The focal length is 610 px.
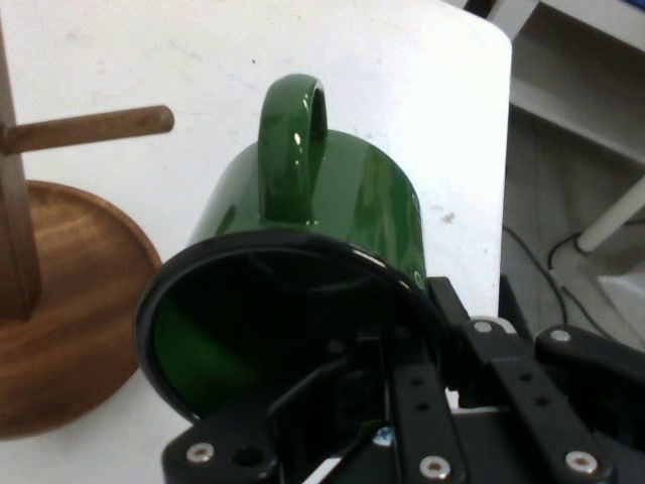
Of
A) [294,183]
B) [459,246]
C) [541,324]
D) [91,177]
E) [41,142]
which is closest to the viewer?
[294,183]

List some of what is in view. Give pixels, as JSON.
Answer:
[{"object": "green mug", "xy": [303, 261]}]

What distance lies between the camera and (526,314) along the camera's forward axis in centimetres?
114.0

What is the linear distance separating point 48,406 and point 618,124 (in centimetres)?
119.3

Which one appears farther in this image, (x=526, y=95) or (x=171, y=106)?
(x=526, y=95)

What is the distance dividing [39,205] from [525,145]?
1263mm

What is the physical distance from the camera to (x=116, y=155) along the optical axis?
1.272 ft

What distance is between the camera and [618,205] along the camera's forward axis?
115.8 centimetres

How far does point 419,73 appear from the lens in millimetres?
537

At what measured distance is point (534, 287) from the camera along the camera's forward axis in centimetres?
118.1

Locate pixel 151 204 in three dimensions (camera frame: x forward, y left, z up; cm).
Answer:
(37.7, 10.6, 2.3)

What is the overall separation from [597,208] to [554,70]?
1.113 feet

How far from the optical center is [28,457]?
0.29 meters

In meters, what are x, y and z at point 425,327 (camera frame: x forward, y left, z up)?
(0.155, -0.026, -0.022)

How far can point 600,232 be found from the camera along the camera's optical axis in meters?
1.22

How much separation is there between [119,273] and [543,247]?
1082 millimetres

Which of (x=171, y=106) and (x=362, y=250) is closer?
(x=362, y=250)

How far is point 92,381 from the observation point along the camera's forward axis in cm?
29.8
